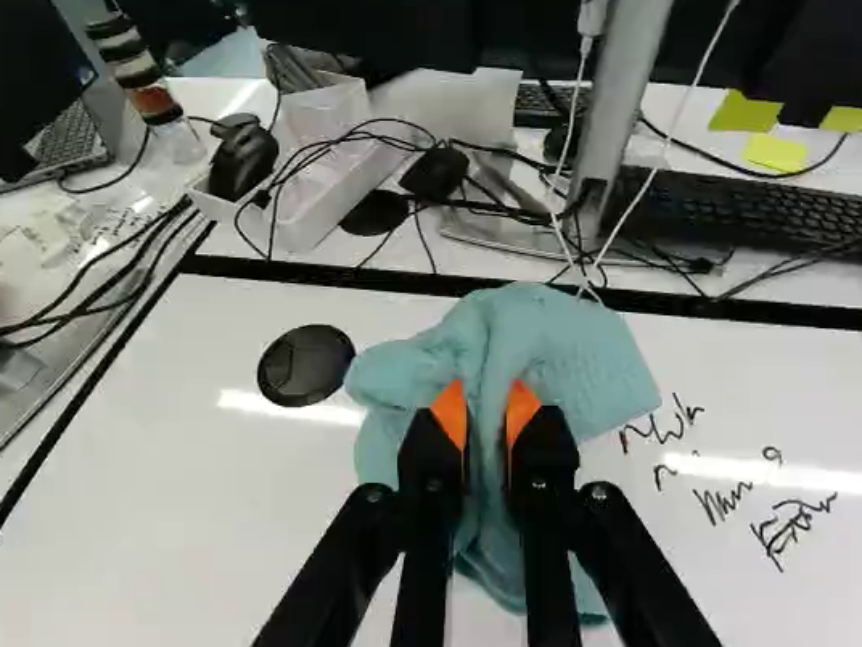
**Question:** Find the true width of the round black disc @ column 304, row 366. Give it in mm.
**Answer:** 88 mm.

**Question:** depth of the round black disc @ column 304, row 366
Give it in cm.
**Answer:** 36.0 cm.

